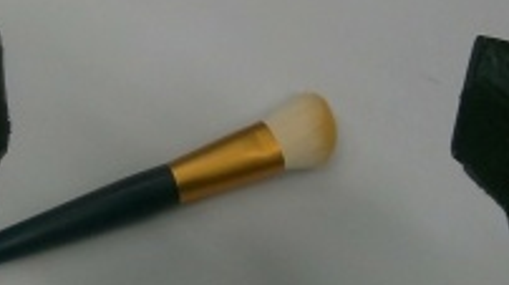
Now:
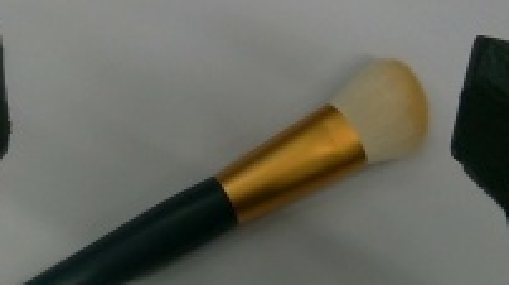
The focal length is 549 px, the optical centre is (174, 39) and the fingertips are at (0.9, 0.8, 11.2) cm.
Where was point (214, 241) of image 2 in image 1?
[159, 214]
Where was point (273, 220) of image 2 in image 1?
[207, 204]
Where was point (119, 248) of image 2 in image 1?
[81, 210]
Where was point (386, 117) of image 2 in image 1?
[300, 132]
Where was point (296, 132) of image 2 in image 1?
[233, 138]
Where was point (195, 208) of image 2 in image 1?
[147, 185]
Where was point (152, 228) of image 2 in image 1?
[112, 196]
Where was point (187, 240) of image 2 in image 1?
[139, 209]
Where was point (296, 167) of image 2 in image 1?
[230, 163]
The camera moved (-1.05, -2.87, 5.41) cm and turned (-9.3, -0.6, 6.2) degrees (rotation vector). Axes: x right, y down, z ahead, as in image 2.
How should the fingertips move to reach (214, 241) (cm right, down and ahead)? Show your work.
Match in image 1: (159, 214)
Lens distortion: small
Corrected for the turn = (159, 214) rotated by (9.3, 0.6, -6.2) degrees = (179, 120)
Disparity in y = 120 - 241 = -121 px
Pixels from centre = 120 - 39 = 81 px
Depth = (focal length * move down - pixels from centre * move ahead) / disparity = (549 * (-2.87) - 81 * 5.41) / (-121) = (-1575.63 - 438.21) / (-121) = -2013.84 / (-121) = 16.6 cm
Right of the camera = (x - centre x) * depth / focal length = (214 - 174) * 16.6 / 549 = 1.2 cm
Down from the camera = (y - centre y) * depth / focal length = (241 - 39) * 16.6 / 549 = 6.1 cm
From the fingertips = (right, down, depth) - fingertips = (1.2, 6.1, 16.6) - (0.9, 0.8, 11.2) = (0.3, 5.3, 5.4) cm
Between the fingers? no
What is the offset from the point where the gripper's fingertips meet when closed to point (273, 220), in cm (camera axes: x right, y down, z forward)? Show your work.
Match in image 1: (207, 204)
Lens distortion: small
Corrected for the turn = (207, 204) rotated by (9.3, 0.6, -6.2) degrees = (224, 106)
Disparity in y = 106 - 220 = -114 px
Pixels from centre = 106 - 39 = 67 px
Depth = (focal length * move down - pixels from centre * move ahead) / disparity = (549 * (-2.87) - 67 * 5.41) / (-114) = (-1575.63 - 362.47) / (-114) = -1938.1 / (-114) = 17.0 cm
Right of the camera = (x - centre x) * depth / focal length = (273 - 174) * 17.0 / 549 = 3.1 cm
Down from the camera = (y - centre y) * depth / focal length = (220 - 39) * 17.0 / 549 = 5.6 cm
From the fingertips = (right, down, depth) - fingertips = (3.1, 5.6, 17.0) - (0.9, 0.8, 11.2) = (2.2, 4.8, 5.8) cm
Between the fingers? no
